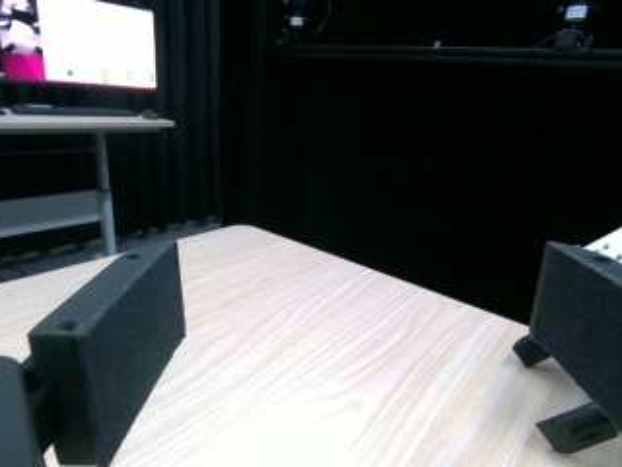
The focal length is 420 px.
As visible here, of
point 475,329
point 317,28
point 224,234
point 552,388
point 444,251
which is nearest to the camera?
point 552,388

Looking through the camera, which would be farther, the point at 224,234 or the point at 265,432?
the point at 224,234

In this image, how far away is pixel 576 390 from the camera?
33.6 cm

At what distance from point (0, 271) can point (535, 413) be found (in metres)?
2.33

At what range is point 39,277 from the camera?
0.45 m

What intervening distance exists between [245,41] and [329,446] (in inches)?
62.12

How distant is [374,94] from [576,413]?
1.30 meters

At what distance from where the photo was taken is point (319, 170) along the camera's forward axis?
1679mm

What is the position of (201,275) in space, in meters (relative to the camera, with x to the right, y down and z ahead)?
(-0.125, 0.048, 0.485)

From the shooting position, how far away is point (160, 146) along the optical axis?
2453 mm

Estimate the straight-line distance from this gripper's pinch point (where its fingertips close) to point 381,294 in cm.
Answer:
37.0

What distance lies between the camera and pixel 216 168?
274.8cm

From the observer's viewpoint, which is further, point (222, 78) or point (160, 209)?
point (160, 209)

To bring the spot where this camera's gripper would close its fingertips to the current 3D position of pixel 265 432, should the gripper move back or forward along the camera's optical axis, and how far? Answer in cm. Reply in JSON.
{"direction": "forward", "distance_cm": 16.0}

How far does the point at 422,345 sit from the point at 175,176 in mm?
2436

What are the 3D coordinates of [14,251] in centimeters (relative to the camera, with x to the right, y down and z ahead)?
(-146.7, 9.1, 210.7)

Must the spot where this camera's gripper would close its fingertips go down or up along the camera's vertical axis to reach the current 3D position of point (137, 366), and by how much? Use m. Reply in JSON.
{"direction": "down", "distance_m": 0.017}

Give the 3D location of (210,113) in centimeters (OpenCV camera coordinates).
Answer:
(-62.0, -74.2, 263.0)

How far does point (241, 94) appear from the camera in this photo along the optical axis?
163.3cm

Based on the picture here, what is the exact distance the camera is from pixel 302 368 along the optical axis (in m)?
0.34

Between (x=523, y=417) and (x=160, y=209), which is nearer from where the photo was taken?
(x=523, y=417)

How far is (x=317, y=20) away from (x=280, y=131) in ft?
1.38

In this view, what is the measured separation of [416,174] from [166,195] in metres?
1.71

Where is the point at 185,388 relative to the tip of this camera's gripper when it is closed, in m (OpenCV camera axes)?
(-0.103, 0.105, 0.195)

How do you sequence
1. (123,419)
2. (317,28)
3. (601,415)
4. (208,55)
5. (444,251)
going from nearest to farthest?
(123,419) < (601,415) < (444,251) < (317,28) < (208,55)

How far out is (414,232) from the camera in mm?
1401

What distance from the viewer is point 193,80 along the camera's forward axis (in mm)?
2508
